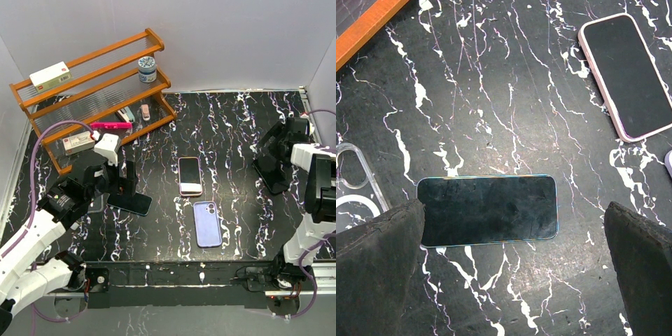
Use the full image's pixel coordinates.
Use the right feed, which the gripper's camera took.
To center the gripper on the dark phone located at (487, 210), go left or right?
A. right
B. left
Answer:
B.
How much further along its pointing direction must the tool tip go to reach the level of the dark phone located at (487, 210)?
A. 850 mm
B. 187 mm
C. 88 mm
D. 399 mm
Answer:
C.
